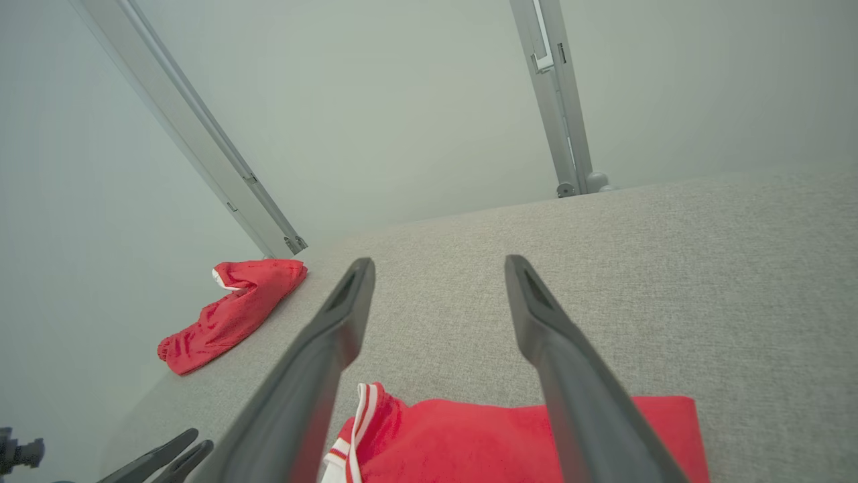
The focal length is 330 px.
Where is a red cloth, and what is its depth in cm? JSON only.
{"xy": [263, 280], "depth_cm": 45.1}
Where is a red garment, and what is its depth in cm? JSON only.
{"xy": [439, 440], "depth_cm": 18.7}
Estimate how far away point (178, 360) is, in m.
0.471
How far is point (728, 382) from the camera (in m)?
0.173
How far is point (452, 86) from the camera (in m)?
0.695
